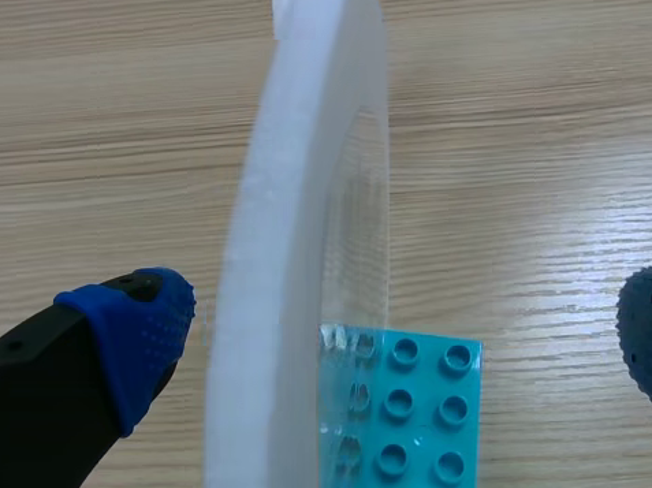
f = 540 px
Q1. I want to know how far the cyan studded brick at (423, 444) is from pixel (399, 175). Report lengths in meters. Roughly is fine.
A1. Roughly 0.12 meters.

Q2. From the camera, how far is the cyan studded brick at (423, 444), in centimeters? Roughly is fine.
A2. That's 15 centimeters.

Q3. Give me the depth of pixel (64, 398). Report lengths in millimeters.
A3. 80 millimeters from the camera.

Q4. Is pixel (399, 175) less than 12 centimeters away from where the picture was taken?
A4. No

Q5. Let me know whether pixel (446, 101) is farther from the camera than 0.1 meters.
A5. Yes

